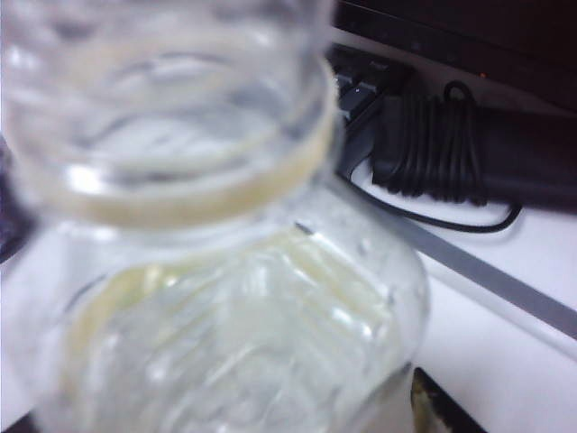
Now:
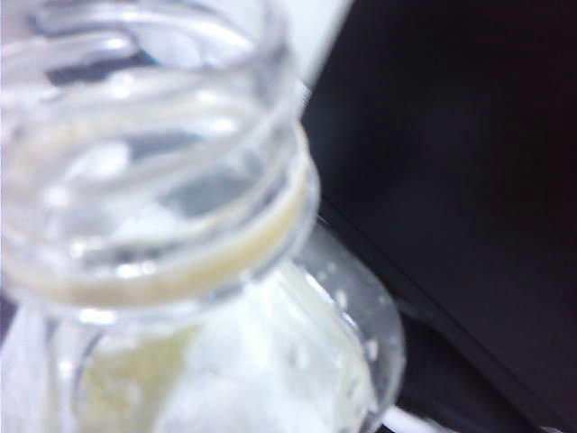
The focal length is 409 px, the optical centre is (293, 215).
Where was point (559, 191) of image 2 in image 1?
out of view
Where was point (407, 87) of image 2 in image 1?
out of view
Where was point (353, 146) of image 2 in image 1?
out of view
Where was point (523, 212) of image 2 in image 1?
out of view
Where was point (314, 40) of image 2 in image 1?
out of view
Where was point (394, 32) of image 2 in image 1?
out of view
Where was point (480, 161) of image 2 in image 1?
out of view
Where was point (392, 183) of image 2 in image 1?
out of view
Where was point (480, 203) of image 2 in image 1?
out of view
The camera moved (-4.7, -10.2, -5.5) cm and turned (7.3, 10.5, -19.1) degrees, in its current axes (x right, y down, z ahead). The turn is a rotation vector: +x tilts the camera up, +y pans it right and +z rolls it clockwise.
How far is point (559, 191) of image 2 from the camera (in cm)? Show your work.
In image 1: out of view, so can't triangulate
Estimated depth ~ 20.1 cm
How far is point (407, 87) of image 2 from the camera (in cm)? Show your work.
In image 1: out of view, so can't triangulate
Estimated depth ~ 24.1 cm
